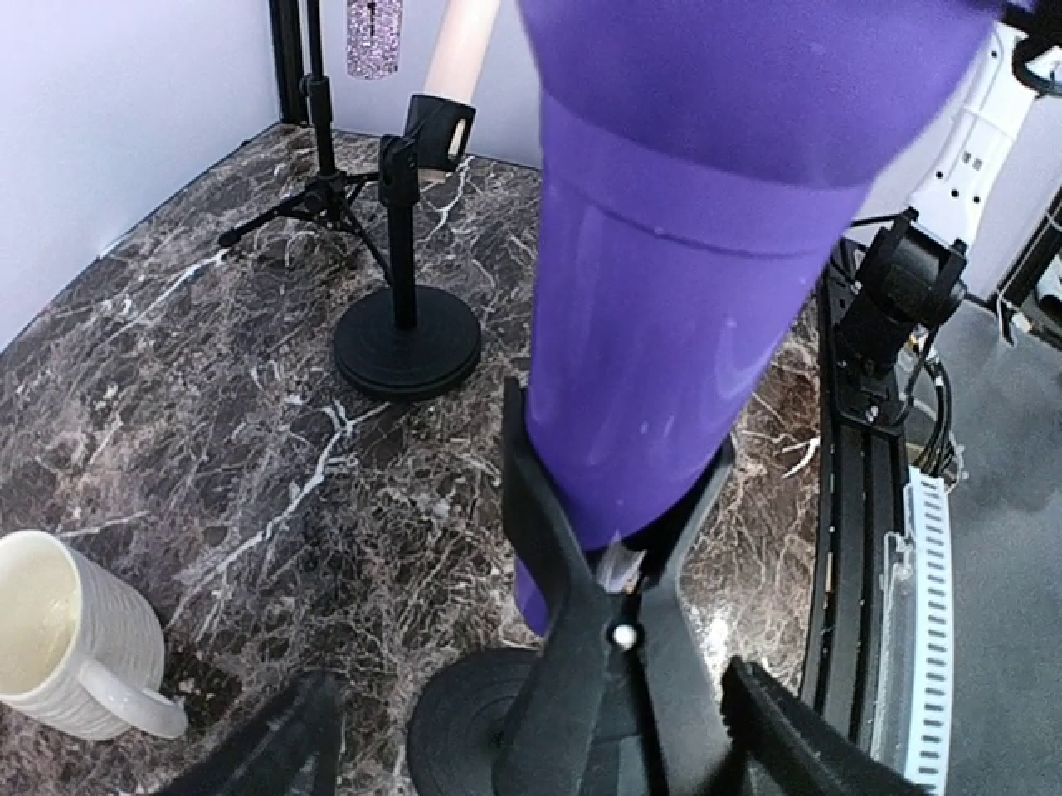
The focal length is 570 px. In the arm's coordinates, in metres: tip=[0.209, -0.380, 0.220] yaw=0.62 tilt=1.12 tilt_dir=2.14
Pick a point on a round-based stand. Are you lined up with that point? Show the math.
Round-based stand: at (392, 364)
Going straight down, the gripper lands at: (531, 702)
Offset right in the image: about -0.073 m
Offset up in the image: about 0.252 m
Image right, in the arm's axes = (cos(yaw), sin(yaw)) = (cos(0.62), sin(0.62)) = (0.814, 0.581)
Image up, in the arm's axes = (-sin(yaw), cos(yaw)) = (-0.581, 0.814)
Move = offset right * image right + offset up * image up = -0.073 * (0.814, 0.581) + 0.252 * (-0.581, 0.814) = (-0.206, 0.163) m
Target = tip + move = (0.209, -0.380) + (-0.206, 0.163) = (0.003, -0.217) m
Length of the move = sqrt((-0.206)^2 + 0.163^2) = 0.263 m
Lined up (within 0.02 m)? 0.263 >= 0.02, so no
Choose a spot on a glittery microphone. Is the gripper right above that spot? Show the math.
Glittery microphone: at (377, 42)
Going straight down, the gripper lands at: (531, 702)
Offset right in the image: about -0.094 m
Offset up in the image: about 0.367 m
Image right, in the arm's axes = (cos(yaw), sin(yaw)) = (cos(0.62), sin(0.62)) = (0.814, 0.581)
Image up, in the arm's axes = (-sin(yaw), cos(yaw)) = (-0.581, 0.814)
Move = offset right * image right + offset up * image up = -0.094 * (0.814, 0.581) + 0.367 * (-0.581, 0.814) = (-0.290, 0.244) m
Target = tip + move = (0.209, -0.380) + (-0.290, 0.244) = (-0.081, -0.136) m
Length of the move = sqrt((-0.290)^2 + 0.244^2) = 0.379 m
Lined up (within 0.02 m)? 0.379 >= 0.02, so no
